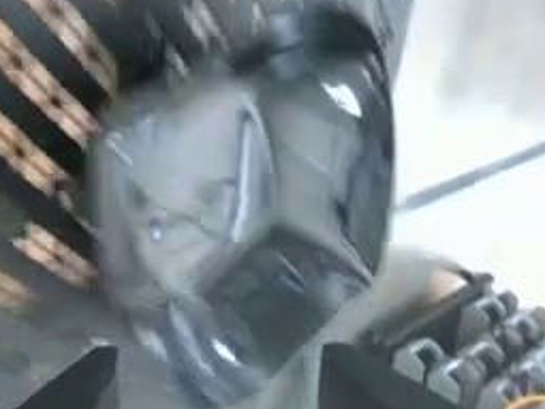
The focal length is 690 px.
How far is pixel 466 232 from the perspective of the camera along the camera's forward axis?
10.663 feet

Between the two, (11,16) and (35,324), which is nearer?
(11,16)

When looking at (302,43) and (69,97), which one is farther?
(302,43)

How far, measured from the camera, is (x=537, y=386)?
2725 mm

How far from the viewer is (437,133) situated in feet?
8.670

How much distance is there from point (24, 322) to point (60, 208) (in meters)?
0.024

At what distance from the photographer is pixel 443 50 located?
243.3 centimetres

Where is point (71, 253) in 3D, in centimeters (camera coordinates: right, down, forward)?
(-4.2, 1.0, 13.9)

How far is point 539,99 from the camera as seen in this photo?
3320 millimetres

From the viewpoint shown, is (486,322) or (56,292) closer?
(56,292)

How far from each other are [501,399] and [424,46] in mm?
1268

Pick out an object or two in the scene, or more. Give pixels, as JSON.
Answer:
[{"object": "dish", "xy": [244, 206]}]

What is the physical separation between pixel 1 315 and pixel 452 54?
2.513 metres

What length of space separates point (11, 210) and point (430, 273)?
10.043 feet

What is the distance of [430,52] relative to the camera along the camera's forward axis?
237.3cm

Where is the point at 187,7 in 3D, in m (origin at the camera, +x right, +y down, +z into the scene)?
(-0.018, -0.039, 0.141)

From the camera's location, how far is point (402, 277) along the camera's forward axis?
2886 millimetres

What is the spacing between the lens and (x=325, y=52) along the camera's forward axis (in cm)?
17.2
